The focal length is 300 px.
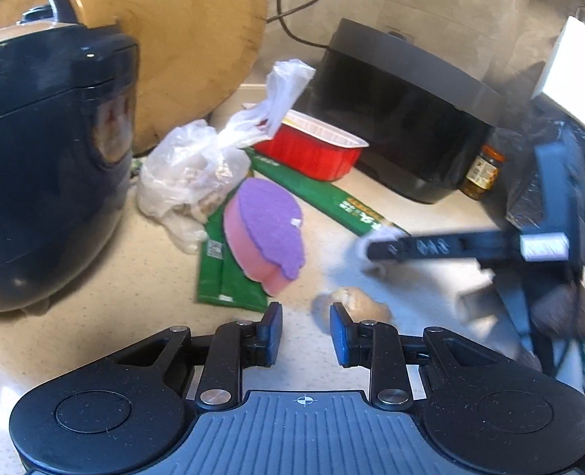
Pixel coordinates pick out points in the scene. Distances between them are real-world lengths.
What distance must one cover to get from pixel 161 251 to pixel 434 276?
0.294 m

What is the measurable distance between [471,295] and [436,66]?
1.011 feet

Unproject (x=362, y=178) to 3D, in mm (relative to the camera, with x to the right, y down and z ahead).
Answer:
(110, -93, 460)

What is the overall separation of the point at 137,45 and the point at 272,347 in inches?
7.00

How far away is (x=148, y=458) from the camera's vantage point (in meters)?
0.039

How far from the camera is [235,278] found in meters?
0.234

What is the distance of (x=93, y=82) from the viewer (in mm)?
108

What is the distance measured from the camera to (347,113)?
0.448 m

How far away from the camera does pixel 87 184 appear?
0.445ft

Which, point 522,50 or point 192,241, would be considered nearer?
point 192,241

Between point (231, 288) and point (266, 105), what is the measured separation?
0.167 m

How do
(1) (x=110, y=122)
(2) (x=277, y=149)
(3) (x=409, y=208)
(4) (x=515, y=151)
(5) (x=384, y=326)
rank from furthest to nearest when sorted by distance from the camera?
(4) (x=515, y=151), (3) (x=409, y=208), (2) (x=277, y=149), (1) (x=110, y=122), (5) (x=384, y=326)

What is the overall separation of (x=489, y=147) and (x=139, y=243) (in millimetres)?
639

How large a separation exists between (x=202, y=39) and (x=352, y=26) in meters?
0.246

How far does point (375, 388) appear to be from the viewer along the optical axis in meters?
0.063

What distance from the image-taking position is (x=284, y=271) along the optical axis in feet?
0.732

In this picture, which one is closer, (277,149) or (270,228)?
(270,228)

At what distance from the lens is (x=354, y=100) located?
1.414ft

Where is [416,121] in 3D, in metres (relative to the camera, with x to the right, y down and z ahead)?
(0.176, -0.166, 0.381)

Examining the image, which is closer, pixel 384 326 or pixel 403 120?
pixel 384 326

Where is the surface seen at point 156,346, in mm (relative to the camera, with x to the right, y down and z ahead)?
(-43, 34, 84)

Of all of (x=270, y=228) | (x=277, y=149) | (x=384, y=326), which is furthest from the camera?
(x=277, y=149)

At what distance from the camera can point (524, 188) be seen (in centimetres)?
43.0
